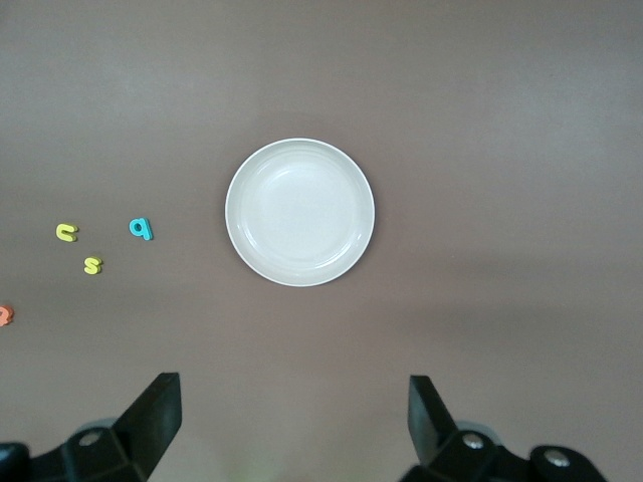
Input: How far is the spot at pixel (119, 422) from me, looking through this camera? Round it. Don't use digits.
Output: Eleven centimetres.
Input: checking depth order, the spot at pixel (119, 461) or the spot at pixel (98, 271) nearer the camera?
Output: The spot at pixel (119, 461).
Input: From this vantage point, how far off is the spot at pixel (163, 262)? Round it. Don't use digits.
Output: Fifty-six centimetres.
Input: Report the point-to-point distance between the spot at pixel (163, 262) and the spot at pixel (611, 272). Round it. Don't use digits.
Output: Sixty-four centimetres.
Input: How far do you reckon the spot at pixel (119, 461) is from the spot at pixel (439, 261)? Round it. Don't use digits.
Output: Fifty-one centimetres.
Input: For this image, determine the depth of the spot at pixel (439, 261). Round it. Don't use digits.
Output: Fifty-five centimetres.
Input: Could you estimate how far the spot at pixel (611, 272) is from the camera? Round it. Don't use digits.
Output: Fifty-five centimetres.
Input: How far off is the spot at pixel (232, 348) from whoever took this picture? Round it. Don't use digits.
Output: Fifty-nine centimetres.
